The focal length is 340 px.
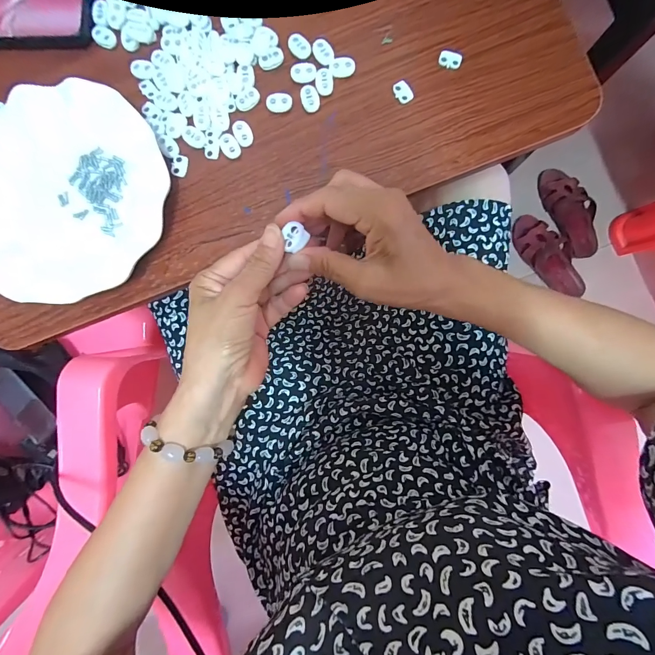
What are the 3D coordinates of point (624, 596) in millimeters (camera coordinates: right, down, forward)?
(138, 125, 156)

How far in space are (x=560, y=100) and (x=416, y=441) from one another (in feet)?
1.128

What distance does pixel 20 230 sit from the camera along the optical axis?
301 mm

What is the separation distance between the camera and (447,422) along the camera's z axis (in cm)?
36.7

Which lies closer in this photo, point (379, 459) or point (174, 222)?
point (174, 222)

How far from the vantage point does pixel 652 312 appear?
805 millimetres

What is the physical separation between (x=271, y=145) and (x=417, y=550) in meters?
0.335

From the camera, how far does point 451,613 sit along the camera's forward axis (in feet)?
0.557

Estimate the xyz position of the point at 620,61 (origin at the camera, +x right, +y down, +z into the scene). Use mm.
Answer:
(306, -278, 352)

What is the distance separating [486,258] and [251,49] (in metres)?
0.315

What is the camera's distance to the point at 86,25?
30.8 cm

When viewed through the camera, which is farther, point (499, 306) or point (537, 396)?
point (537, 396)

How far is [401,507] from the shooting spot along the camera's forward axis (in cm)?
29.6

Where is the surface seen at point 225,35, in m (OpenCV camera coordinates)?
(-0.092, -0.262, 0.302)

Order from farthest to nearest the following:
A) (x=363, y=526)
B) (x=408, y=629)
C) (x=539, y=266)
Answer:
(x=539, y=266), (x=363, y=526), (x=408, y=629)

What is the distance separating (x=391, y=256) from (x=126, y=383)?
1.018 ft

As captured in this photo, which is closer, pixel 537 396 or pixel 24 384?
pixel 537 396

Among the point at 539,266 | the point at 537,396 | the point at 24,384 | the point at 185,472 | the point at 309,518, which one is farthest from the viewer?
the point at 539,266

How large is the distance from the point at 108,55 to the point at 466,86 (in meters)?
0.333

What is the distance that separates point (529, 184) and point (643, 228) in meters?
0.267

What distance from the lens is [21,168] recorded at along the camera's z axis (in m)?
0.303

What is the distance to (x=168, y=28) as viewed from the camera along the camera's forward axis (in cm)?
30.6

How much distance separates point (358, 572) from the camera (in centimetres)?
20.8
